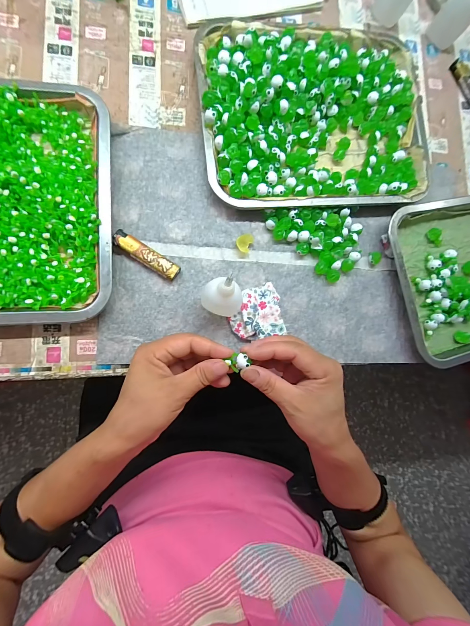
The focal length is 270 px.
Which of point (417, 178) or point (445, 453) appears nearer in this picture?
point (417, 178)

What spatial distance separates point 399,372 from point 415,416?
7.09 inches

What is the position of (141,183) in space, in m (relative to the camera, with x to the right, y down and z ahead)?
(-0.111, -0.153, 0.314)

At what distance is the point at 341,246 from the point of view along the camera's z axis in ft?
1.102

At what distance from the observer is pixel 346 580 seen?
0.719ft

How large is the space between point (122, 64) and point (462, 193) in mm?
481

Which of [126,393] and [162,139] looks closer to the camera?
[126,393]

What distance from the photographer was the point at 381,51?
1.201 feet

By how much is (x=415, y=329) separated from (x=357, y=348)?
2.93 inches

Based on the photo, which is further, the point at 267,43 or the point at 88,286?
the point at 267,43

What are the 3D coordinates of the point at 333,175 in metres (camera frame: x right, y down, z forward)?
(0.128, -0.179, 0.345)

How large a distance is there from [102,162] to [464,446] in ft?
4.688

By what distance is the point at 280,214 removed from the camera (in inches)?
12.96

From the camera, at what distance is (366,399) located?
1012mm

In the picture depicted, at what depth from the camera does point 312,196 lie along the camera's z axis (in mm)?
328

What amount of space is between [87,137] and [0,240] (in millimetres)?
148

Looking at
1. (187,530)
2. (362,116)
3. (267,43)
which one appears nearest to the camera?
(187,530)

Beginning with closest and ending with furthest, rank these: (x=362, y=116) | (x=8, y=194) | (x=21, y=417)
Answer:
(x=8, y=194)
(x=362, y=116)
(x=21, y=417)

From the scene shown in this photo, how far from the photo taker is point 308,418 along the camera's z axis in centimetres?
23.8

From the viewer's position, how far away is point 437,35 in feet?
1.277

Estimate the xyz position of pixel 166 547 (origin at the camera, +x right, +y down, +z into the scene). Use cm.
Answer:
(-5.4, 18.4, 20.8)

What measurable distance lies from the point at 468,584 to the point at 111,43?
1.767m

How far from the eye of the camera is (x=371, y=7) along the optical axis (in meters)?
0.382
